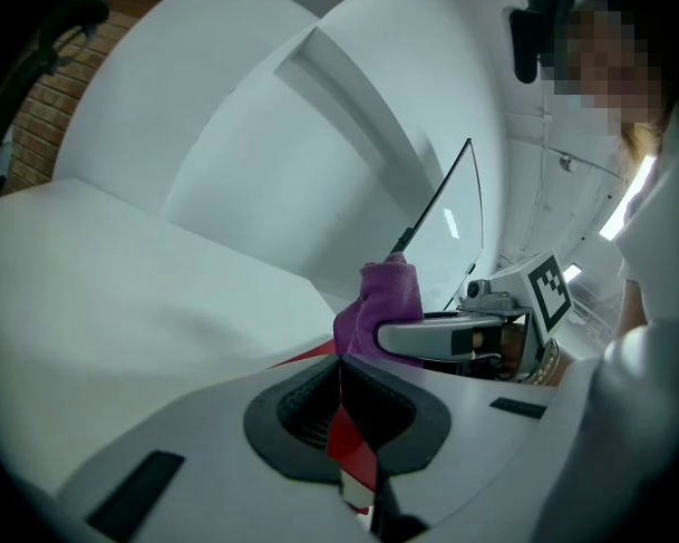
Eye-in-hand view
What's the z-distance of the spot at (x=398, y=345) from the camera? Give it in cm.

12.3 cm

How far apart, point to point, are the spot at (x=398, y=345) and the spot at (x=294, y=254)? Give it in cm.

68.8 cm

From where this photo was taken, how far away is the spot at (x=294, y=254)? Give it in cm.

75.0 cm

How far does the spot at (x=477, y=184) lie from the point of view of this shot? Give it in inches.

29.8 in

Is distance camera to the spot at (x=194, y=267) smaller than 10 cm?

nope

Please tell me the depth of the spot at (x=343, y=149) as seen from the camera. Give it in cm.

61.9 cm

